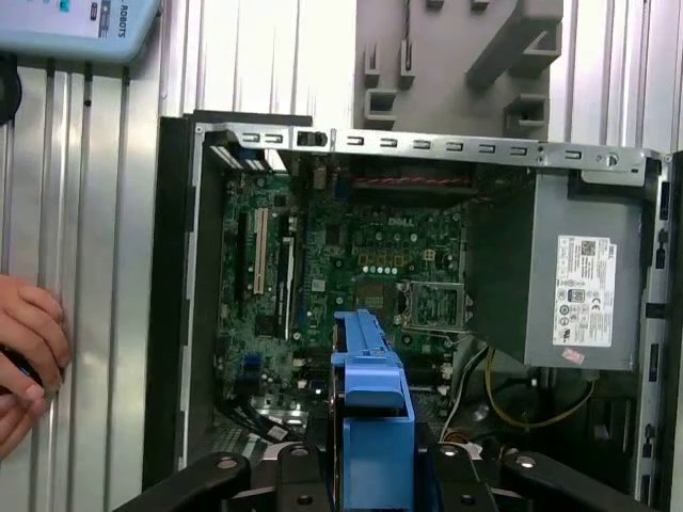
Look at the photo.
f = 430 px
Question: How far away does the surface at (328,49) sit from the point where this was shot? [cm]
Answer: ~45 centimeters

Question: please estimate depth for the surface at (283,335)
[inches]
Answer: ~14 inches

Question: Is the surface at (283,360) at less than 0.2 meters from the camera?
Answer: no

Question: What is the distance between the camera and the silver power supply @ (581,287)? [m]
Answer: ~0.30 meters

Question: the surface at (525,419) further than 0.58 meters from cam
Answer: no

